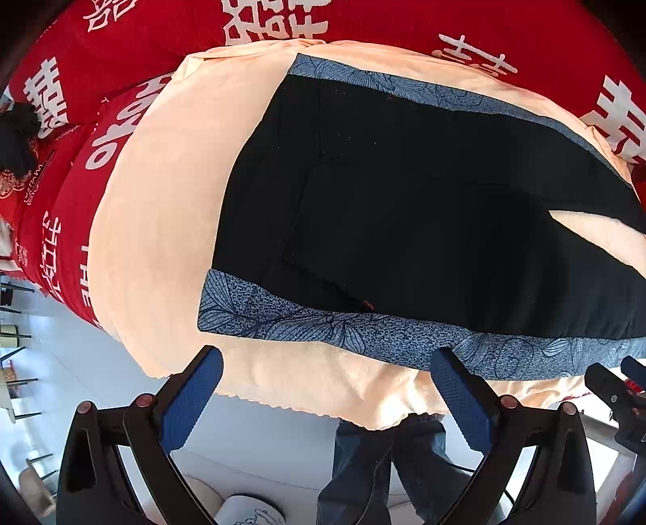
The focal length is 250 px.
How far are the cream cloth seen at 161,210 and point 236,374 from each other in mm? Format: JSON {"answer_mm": 215}
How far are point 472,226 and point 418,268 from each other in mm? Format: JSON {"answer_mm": 73}
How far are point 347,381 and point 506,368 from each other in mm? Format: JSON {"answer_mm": 162}
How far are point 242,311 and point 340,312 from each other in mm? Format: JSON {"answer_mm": 82}
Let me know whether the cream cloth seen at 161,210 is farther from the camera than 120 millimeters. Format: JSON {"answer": true}
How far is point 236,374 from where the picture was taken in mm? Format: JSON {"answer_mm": 234}
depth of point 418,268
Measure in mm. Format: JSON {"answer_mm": 208}
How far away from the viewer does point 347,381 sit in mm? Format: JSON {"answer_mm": 220}
